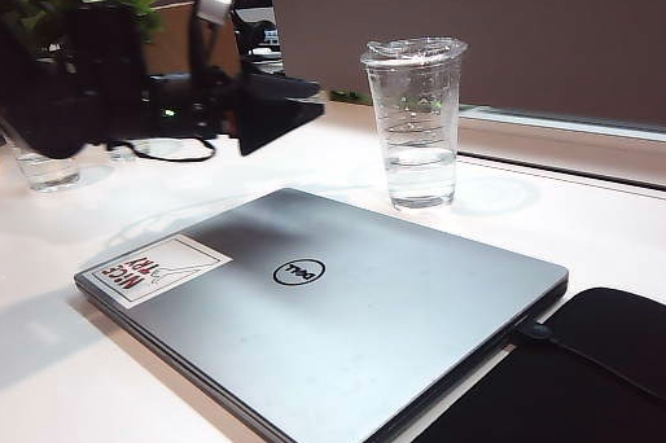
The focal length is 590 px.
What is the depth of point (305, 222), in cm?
53.6
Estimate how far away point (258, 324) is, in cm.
39.5
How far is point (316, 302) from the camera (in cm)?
41.1
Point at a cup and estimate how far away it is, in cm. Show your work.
Location: (412, 71)
Edge pixels: (413, 39), (413, 207)
Apparent span = 207 - 39 = 168 px
Actual span ≈ 15.3 cm
Distance = focal length * actual span / apparent span = 590 * 15.3 / 168 = 53.7 cm
